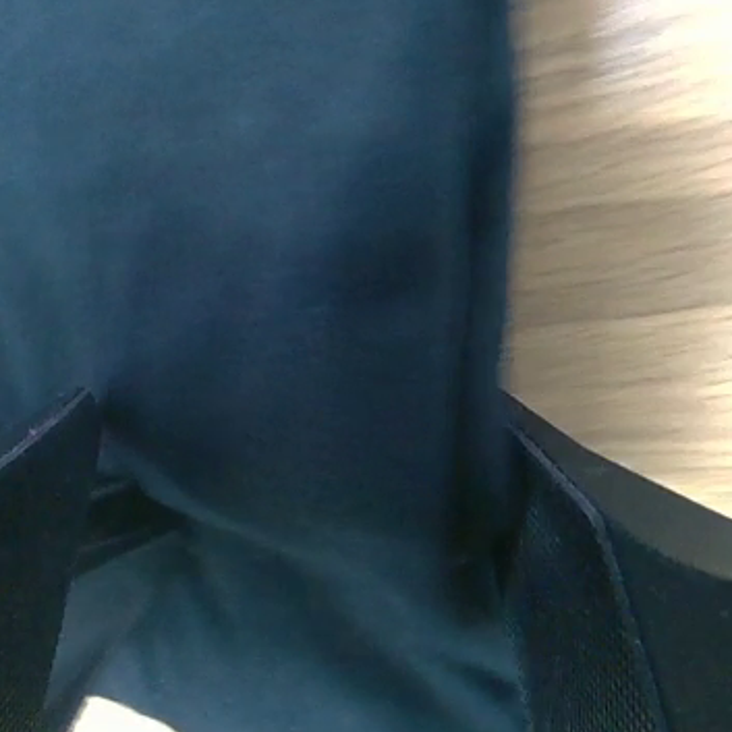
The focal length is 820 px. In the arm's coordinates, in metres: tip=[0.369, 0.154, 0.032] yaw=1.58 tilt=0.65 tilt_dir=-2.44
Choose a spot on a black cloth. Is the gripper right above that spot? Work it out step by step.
Black cloth: at (115, 96)
Where the gripper would land: (286, 399)
Gap right in the image ≈ -0.040 m
Gap up in the image ≈ 0.052 m
Image right, in the arm's axes = (cos(yaw), sin(yaw)) = (cos(1.58), sin(1.58)) = (-0.009, 1.000)
Image up, in the arm's axes = (-sin(yaw), cos(yaw)) = (-1.000, -0.009)
Move = gap right · image right + gap up · image up = -0.040 · (-0.009, 1.000) + 0.052 · (-1.000, -0.009) = (-0.052, -0.040) m
New position = tip + move = (0.369, 0.154) + (-0.052, -0.040) = (0.317, 0.114) m
Length of the move = √((-0.052)² + (-0.040)²) = 0.066 m
Lined up (within 0.02 m)? 0.066 ≥ 0.02, so no
